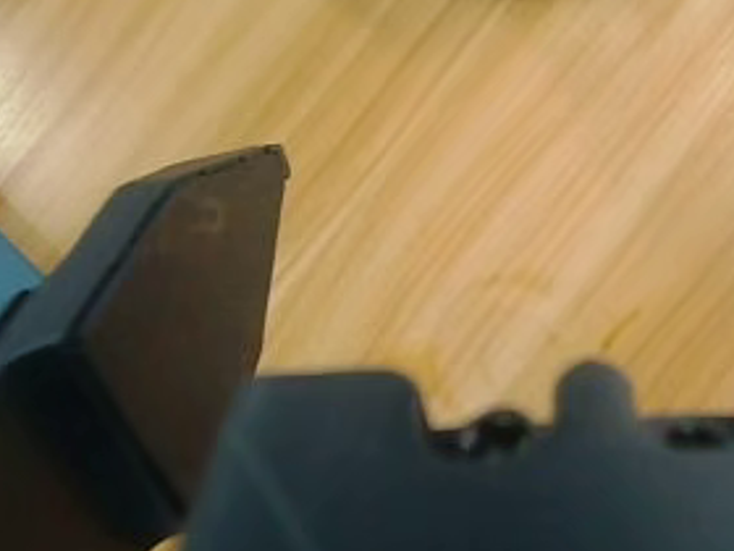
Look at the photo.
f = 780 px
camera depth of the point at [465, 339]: 28.9 centimetres
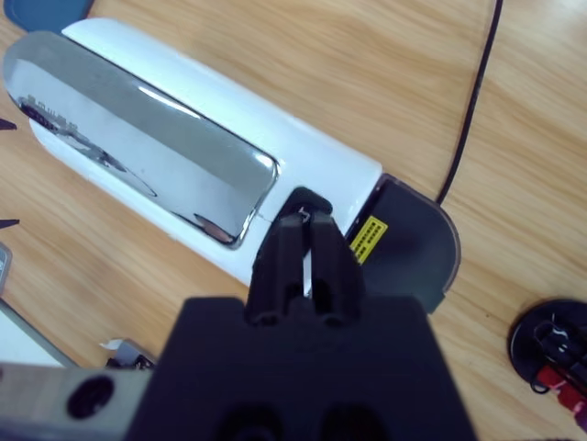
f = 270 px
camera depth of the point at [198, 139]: 13.3 centimetres
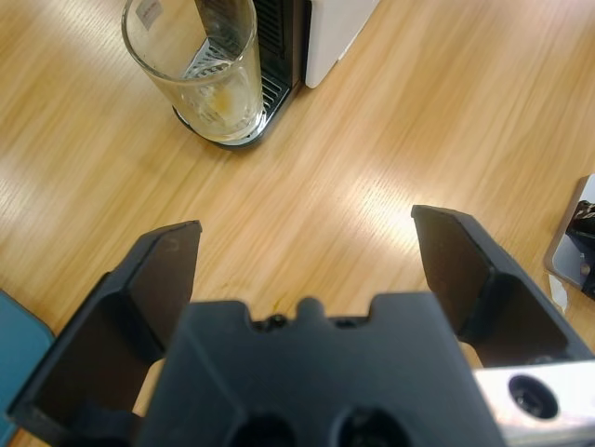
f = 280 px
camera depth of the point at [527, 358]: 6.7 centimetres
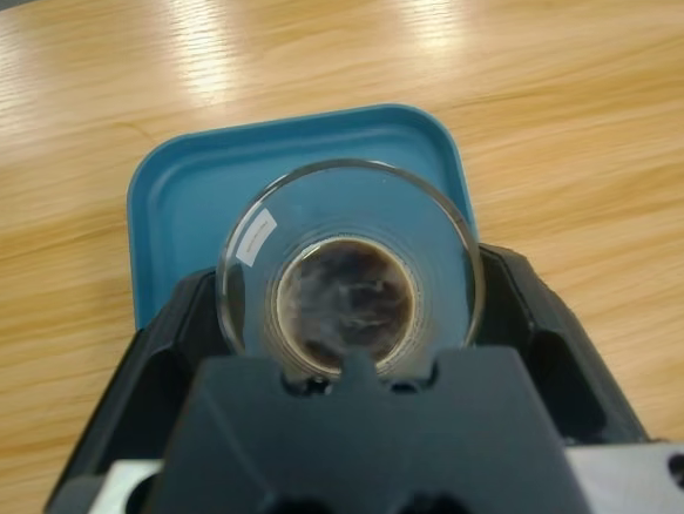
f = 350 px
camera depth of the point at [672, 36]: 21.3 centimetres
